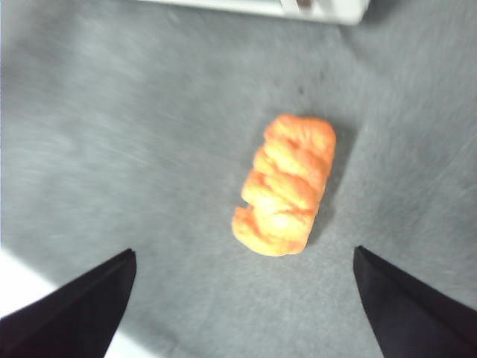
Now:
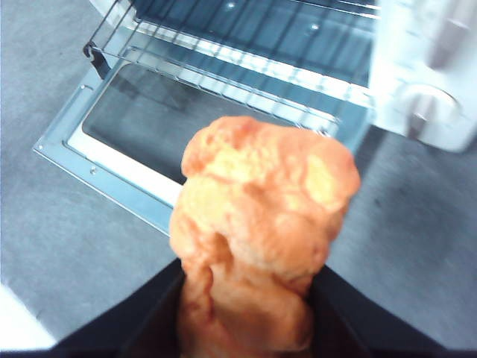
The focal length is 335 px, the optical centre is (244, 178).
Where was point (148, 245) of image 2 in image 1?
[102, 175]
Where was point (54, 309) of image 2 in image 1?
[28, 247]
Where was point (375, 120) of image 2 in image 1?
[284, 8]
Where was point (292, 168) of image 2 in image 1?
moved
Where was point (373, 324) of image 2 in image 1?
on the gripper
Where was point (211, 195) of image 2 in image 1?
moved
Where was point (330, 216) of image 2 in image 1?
moved
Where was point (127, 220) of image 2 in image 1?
[80, 157]
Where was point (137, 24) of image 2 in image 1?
out of view
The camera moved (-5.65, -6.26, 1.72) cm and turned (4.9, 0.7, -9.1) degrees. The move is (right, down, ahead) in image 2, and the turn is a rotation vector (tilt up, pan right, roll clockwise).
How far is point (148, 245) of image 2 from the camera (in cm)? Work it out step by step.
In image 1: (102, 175)
Lens distortion: small
Corrected for the turn = (102, 175) rotated by (-4.9, -0.7, 9.1) degrees = (97, 181)
Shift in y = 181 - 245 = -64 px
Pixels from centre = 181 - 178 = 3 px
Depth = (focal length * move down - pixels from centre * move ahead) / shift = (335 * (-6.26) - 3 * 1.72) / (-64) = (-2097.1 - 5.16) / (-64) = -2102.26 / (-64) = 32.8 cm
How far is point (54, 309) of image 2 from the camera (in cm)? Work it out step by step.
In image 1: (28, 247)
Lens distortion: small
Corrected for the turn = (28, 247) rotated by (-4.9, -0.7, 9.1) degrees = (8, 241)
Shift in y = 241 - 309 = -68 px
Pixels from centre = 241 - 178 = 63 px
Depth = (focal length * move down - pixels from centre * move ahead) / shift = (335 * (-6.26) - 63 * 1.72) / (-68) = (-2097.1 - 108.36) / (-68) = -2205.46 / (-68) = 32.4 cm
